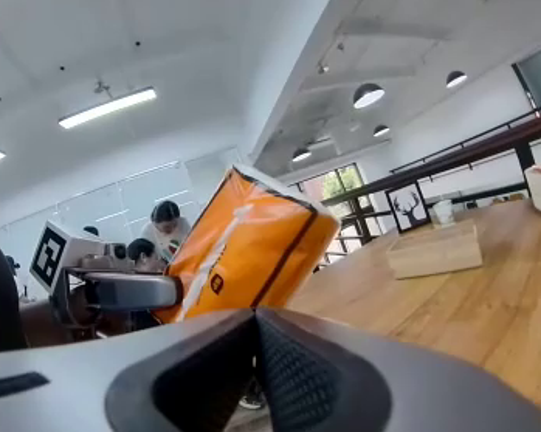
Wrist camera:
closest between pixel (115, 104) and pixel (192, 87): Pixel (115, 104)
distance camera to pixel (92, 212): 3.3 m
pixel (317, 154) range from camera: 6.4 m
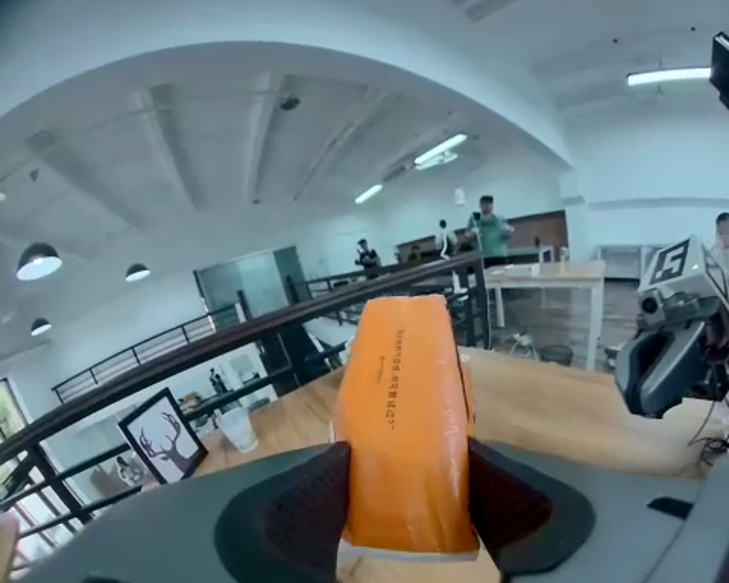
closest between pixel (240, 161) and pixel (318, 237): Pixel (240, 161)
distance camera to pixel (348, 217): 6.4 m
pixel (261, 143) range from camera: 3.6 m
